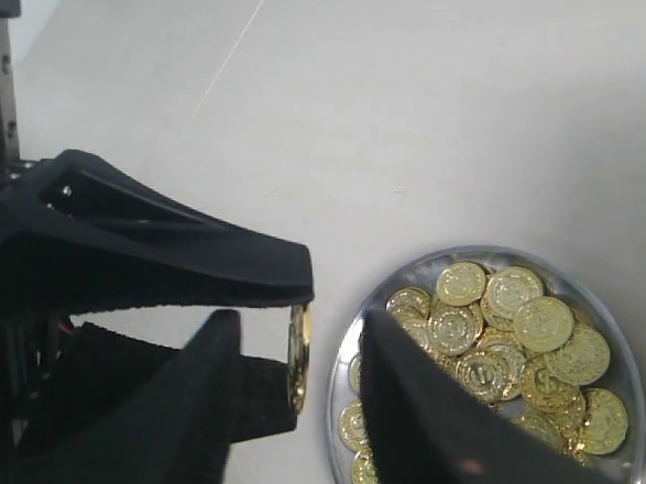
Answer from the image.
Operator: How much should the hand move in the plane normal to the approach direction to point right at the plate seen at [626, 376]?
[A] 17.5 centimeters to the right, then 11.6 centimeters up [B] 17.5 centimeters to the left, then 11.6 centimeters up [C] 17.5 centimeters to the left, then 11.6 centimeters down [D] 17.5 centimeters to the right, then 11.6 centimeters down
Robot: [D]
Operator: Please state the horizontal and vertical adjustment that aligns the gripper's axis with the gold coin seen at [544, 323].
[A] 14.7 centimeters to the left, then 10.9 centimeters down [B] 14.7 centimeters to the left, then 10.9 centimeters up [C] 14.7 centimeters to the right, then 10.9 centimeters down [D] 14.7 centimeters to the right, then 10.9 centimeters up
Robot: [C]
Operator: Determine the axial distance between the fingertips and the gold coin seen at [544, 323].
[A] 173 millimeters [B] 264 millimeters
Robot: [A]
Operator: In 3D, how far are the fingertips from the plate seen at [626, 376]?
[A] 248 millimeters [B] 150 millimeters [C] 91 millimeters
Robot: [A]
